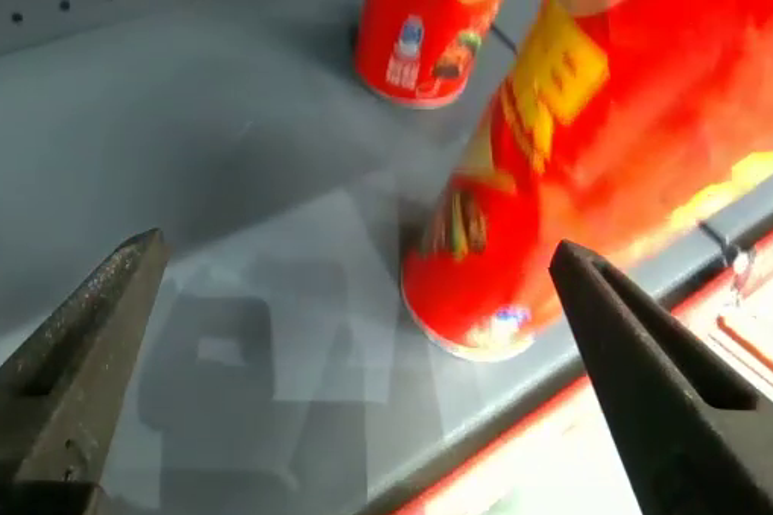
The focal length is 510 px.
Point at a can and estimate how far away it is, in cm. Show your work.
Pixel: (418, 43)
Opposite edges: (356, 53), (476, 53)
Size in the image = 476 - 356 = 120 px
Actual size ≈ 6.4 cm
Depth = focal length * actual size / size in the image = 510 * 6.4 / 120 = 27.2 cm
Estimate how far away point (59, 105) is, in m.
0.265
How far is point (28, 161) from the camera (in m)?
0.249
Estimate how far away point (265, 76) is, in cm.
29.0
